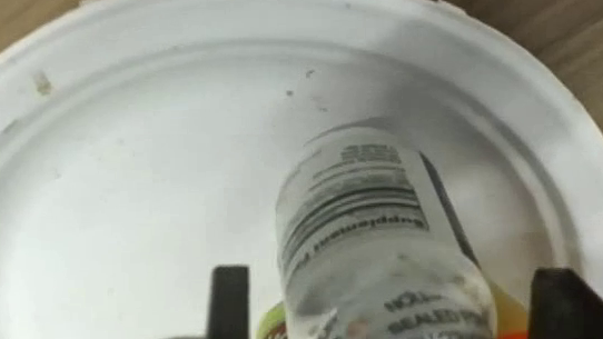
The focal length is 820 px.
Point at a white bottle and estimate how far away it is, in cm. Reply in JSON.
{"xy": [382, 281], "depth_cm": 16.6}
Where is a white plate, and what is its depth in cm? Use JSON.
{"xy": [95, 165], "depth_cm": 21.8}
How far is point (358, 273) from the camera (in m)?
0.169
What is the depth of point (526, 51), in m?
0.192
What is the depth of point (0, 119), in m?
0.194
